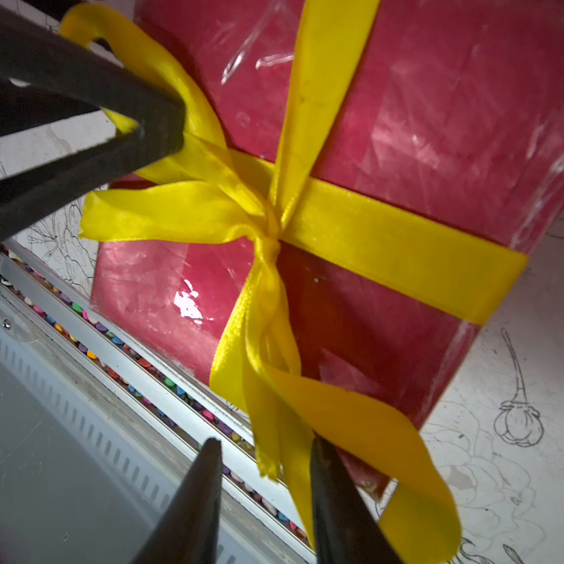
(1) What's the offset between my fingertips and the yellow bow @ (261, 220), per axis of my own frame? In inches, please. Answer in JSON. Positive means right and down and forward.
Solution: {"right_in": -0.1, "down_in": -2.3, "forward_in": 1.2}
